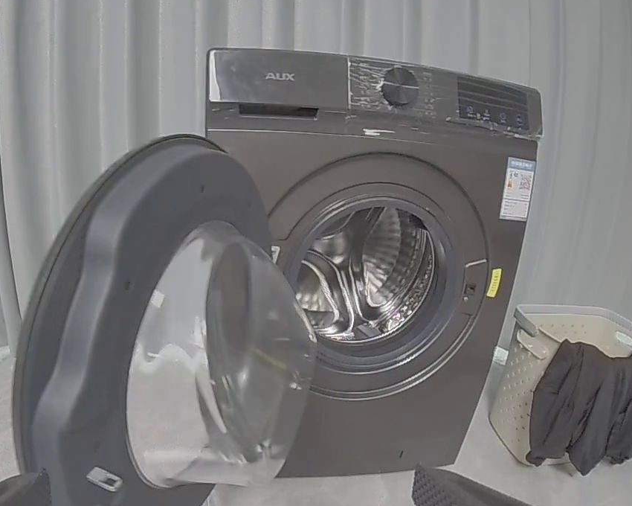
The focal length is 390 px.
the open door at [151, 352] range from camera = 28.1 cm.
